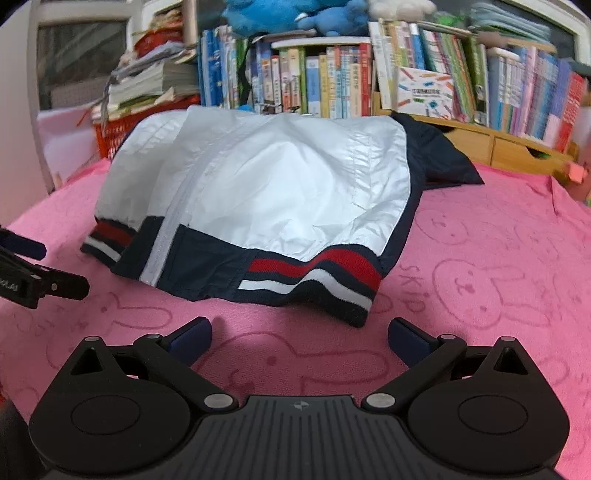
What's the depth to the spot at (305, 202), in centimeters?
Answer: 21.4 centimeters
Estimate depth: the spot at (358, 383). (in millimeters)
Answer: 128 millimeters
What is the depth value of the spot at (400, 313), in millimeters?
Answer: 166 millimeters
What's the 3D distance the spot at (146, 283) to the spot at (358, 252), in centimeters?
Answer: 14.9 centimeters
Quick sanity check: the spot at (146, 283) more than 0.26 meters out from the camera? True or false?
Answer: false
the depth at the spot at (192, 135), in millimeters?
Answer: 261 millimeters
